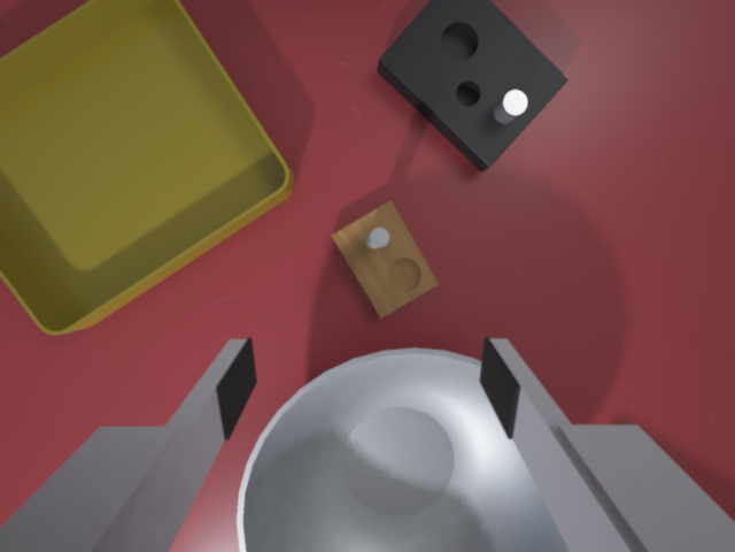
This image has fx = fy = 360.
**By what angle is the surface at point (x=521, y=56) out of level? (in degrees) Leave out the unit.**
0

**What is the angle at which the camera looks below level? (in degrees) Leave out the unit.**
86

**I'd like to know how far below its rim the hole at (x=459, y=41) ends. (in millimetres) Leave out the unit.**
8

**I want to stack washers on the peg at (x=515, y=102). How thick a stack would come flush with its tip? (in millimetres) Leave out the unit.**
14

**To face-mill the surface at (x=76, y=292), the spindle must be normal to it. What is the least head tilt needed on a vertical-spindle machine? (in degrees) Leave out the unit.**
0

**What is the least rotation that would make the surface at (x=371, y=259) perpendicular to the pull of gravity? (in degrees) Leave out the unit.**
0

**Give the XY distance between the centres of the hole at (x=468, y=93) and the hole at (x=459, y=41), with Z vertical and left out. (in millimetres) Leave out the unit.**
31

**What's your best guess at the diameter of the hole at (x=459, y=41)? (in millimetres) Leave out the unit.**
23

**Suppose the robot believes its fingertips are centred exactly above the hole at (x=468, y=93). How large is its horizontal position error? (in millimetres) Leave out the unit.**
146

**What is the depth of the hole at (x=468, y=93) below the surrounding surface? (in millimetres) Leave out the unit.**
10

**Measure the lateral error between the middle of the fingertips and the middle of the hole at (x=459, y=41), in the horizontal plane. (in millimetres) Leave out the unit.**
171

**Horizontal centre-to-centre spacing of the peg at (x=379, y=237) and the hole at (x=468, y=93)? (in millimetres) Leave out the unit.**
106

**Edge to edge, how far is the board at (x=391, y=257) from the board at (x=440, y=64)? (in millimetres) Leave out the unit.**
56

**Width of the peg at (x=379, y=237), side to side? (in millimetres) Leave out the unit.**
10

